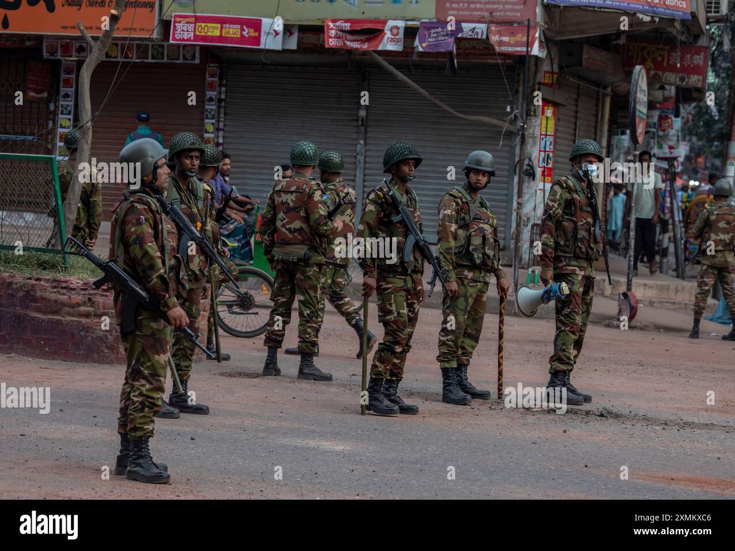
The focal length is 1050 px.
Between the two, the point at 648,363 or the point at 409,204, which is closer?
the point at 409,204

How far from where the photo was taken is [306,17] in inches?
667

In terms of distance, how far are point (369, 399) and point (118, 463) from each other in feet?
8.34

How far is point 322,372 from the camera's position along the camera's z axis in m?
9.19

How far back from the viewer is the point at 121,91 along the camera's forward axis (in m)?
19.0

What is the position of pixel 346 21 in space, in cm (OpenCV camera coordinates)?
(-34, -404, 1664)

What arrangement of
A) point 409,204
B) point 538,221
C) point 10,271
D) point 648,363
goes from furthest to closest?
point 538,221 → point 648,363 → point 10,271 → point 409,204

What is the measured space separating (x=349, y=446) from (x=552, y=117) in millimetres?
12556

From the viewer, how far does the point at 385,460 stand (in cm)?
625

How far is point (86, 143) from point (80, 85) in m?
0.57

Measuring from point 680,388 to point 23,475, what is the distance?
630 cm

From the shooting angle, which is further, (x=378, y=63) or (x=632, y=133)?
(x=378, y=63)

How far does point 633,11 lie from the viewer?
16.1 meters

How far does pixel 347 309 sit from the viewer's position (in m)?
10.1

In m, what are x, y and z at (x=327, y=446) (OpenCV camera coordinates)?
(-0.25, 1.07, 6.57)

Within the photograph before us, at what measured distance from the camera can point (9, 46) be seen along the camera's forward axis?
1894 centimetres

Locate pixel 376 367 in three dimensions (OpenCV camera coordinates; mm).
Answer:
(63, 672, 7641)

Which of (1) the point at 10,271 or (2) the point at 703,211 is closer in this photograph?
(1) the point at 10,271

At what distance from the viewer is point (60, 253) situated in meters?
9.49

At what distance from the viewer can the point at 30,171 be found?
927cm

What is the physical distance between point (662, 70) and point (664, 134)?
3.85 metres

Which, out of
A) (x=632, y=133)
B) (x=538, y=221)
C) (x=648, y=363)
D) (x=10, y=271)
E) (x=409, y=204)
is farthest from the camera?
(x=538, y=221)

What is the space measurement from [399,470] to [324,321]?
281 inches
